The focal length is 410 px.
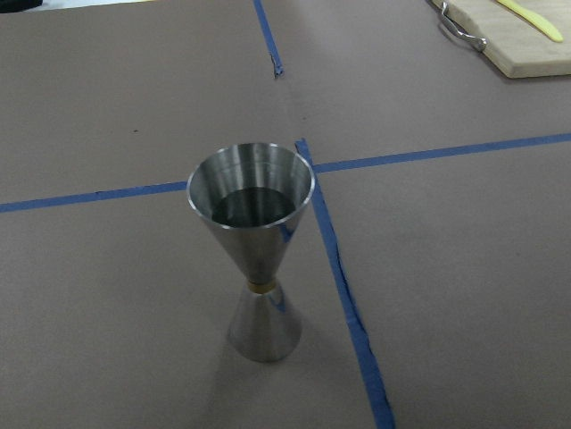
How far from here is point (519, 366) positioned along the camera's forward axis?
0.23 meters

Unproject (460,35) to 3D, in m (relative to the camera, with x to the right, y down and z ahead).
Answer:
(0.200, -0.208, 0.474)

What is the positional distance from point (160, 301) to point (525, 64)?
1.360 ft

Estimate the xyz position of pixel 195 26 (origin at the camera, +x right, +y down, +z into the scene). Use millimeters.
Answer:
(-113, -239, 521)

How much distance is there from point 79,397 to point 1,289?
10.0 centimetres

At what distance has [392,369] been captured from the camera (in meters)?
0.23

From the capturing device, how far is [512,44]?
1.452ft

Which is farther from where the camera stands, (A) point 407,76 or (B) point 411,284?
(A) point 407,76

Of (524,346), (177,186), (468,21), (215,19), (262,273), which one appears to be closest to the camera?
(262,273)

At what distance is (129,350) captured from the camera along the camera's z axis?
0.24 meters

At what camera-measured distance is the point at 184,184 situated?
0.33 m

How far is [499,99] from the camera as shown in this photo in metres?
0.40

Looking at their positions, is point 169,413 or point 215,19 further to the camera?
point 215,19

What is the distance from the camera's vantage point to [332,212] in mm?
307

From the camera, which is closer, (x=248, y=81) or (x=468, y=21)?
(x=248, y=81)

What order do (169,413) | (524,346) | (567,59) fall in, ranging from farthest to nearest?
(567,59)
(524,346)
(169,413)

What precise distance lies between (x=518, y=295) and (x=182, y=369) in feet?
0.68

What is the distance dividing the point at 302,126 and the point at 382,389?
23.8 cm

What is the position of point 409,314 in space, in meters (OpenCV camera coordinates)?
(0.075, 0.059, 0.251)

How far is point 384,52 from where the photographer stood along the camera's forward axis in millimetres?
470

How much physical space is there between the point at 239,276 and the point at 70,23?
46.0 centimetres

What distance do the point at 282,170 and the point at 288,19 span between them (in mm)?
430

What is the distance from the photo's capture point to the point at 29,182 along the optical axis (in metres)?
0.33
